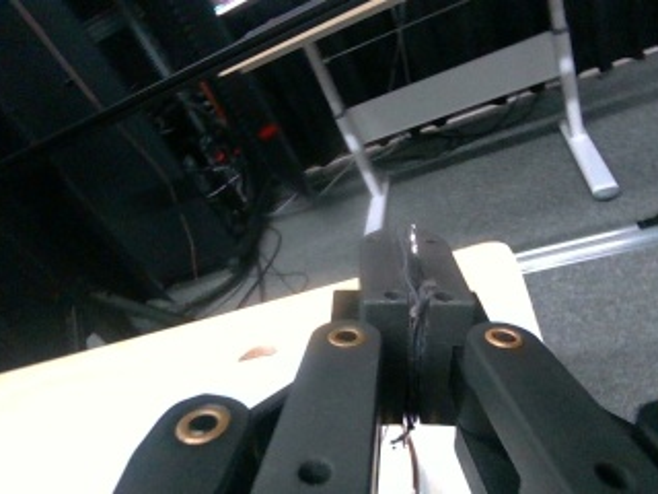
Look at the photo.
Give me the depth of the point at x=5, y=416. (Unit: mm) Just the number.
523
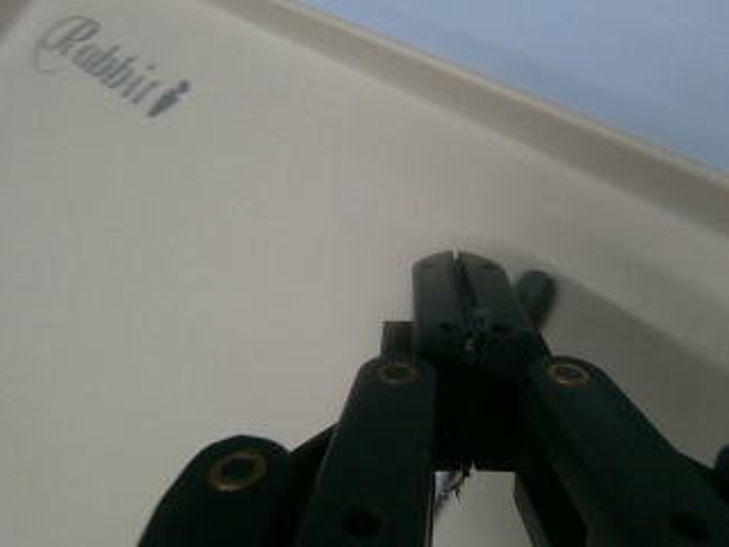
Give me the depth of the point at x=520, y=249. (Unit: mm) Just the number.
127
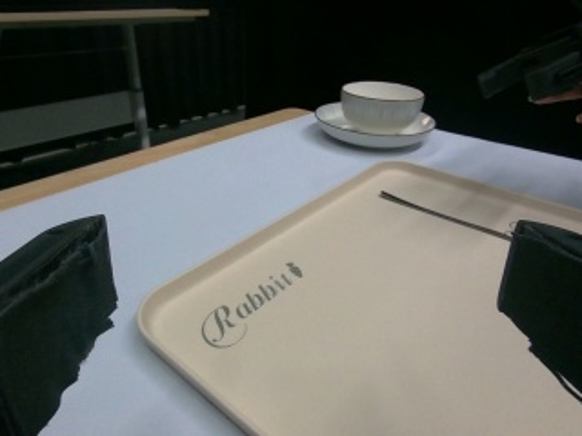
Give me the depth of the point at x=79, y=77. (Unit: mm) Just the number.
1879
